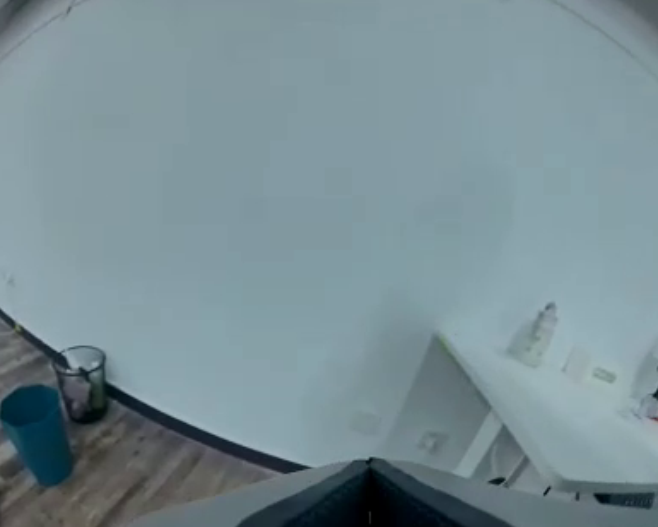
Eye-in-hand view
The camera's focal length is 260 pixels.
With the point at 462,257 as zero, what's the depth of the point at 199,120 in millimeters? A rough figure will do. Don't use digits. one hundred forty-eight millimetres
is the point at 515,380 closer than 250 millimetres to the camera
Yes or no? no
Please report the distance between the lens and the point at 344,334. Give it in millimeters. A rough figure will do. Don't use digits. eight hundred eight millimetres
I'd like the distance from the camera to the point at 416,98. Give it in millimeters. A rough figure will do. Don't use digits. seven hundred fifty-nine millimetres
